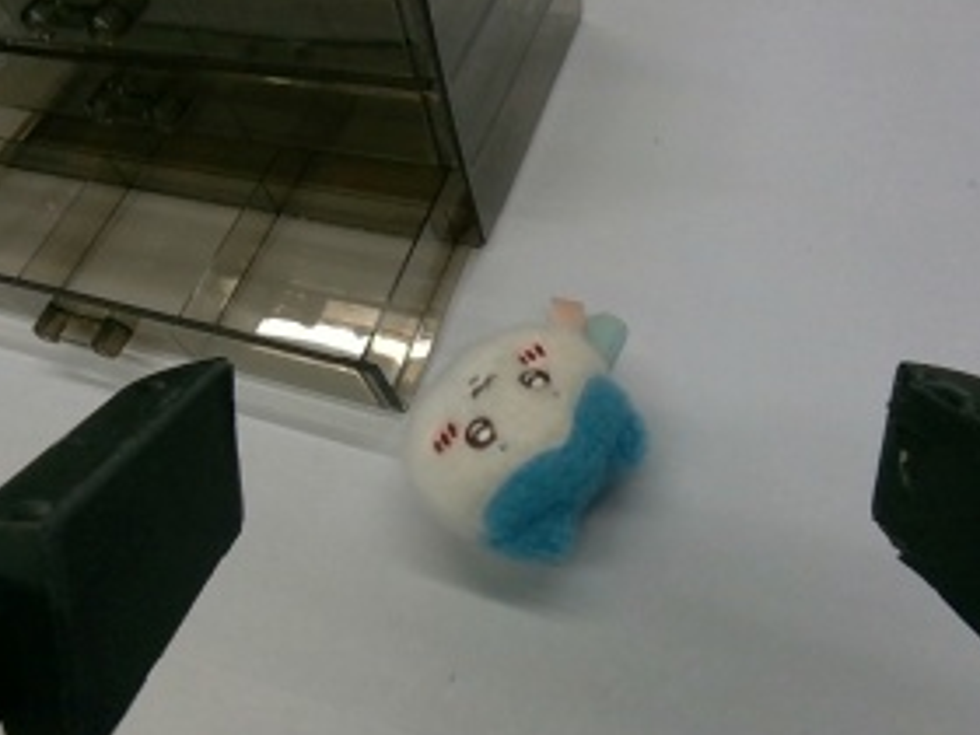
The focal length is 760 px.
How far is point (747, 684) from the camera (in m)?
0.180
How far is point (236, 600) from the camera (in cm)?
21.0
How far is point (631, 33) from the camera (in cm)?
31.4
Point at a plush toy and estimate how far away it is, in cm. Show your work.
Pixel: (523, 425)
Opposite edges: (454, 364), (611, 481)
Size in pixels = √((611 - 454)² + (481 - 364)²) = 196 px
Physical size ≈ 5.1 cm
Depth = focal length × physical size / size in pixels = 760 × 5.1 / 196 = 19.8 cm
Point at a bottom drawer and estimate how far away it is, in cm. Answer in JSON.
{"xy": [264, 285], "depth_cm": 26.9}
